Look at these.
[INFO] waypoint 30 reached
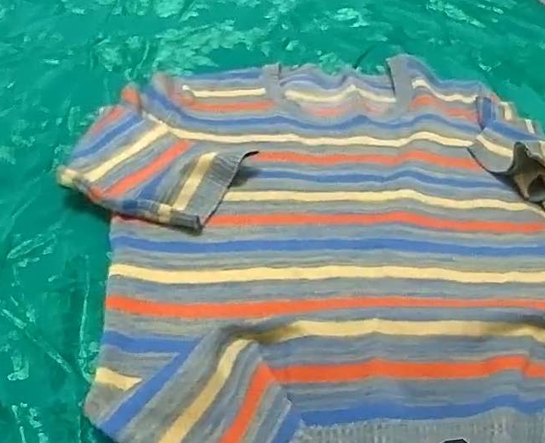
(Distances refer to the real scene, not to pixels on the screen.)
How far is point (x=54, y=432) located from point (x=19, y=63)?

Approximately 18.9 inches

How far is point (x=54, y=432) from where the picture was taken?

Approximately 9.6 inches

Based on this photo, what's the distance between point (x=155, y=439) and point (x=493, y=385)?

Approximately 7.2 inches

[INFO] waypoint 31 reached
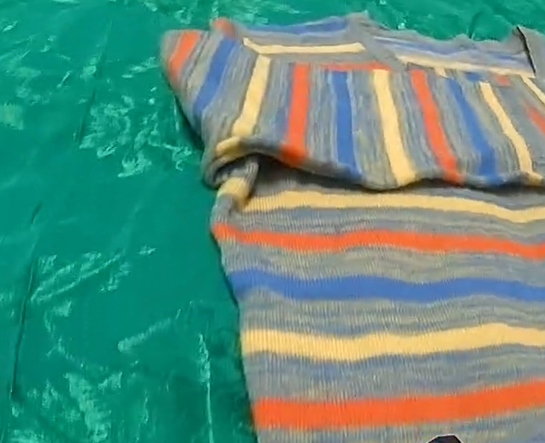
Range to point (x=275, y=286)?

Approximately 7.4 inches

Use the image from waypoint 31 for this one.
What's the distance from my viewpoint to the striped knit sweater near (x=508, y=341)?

Approximately 7.1 inches

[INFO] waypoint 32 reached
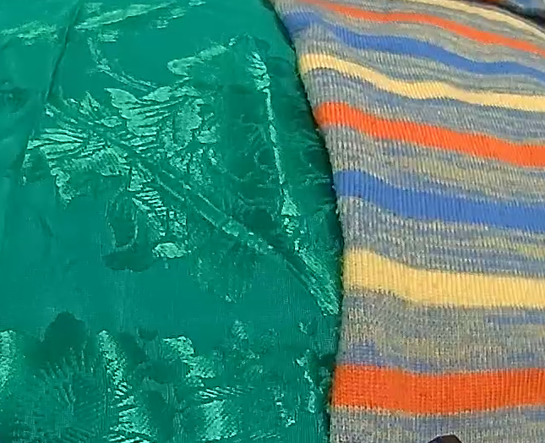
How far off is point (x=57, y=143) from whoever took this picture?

Approximately 5.4 inches

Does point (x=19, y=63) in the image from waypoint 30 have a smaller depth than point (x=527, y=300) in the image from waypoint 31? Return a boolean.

False

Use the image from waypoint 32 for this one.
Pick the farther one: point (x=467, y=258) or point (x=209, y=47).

Point (x=209, y=47)

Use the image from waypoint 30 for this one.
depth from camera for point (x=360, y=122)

Approximately 18.2 inches

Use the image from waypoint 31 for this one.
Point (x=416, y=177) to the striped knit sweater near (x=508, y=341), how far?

Approximately 3.7 inches

